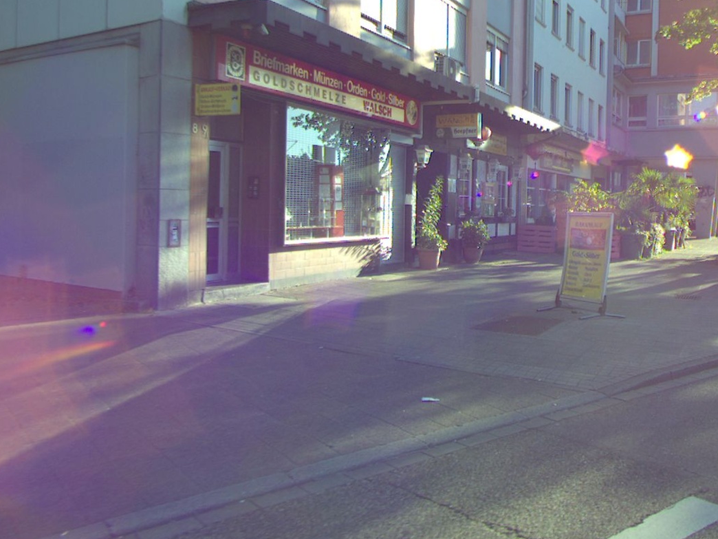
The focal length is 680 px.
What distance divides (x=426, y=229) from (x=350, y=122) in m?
2.87

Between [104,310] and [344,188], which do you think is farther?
[344,188]

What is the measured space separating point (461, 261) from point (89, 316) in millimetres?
9689

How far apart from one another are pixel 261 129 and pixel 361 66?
2180 mm

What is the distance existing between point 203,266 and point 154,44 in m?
2.88

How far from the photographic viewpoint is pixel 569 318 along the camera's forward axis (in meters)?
8.82

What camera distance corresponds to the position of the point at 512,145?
20048mm

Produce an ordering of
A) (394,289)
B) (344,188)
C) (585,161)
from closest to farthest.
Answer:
(394,289) < (344,188) < (585,161)

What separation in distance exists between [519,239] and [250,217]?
470 inches

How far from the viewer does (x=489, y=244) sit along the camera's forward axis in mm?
18872

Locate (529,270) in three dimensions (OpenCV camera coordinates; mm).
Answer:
(3751, 11, 14789)

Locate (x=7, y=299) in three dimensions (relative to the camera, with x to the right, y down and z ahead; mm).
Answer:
(-4693, 360, 9634)

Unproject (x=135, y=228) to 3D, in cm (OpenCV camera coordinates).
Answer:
(-293, -54, 925)

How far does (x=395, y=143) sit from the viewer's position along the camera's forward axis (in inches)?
559

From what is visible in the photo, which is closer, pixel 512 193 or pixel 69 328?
pixel 69 328

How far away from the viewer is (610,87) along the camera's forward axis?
31.2 m

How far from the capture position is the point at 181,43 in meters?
8.95

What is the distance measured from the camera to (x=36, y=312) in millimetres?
8549

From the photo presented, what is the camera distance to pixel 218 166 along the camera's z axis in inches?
417

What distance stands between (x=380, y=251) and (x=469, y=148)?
189 inches

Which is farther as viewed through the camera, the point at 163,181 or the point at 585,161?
the point at 585,161

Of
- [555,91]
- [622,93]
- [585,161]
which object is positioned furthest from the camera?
[622,93]

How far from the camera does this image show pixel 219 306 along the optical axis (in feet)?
30.5
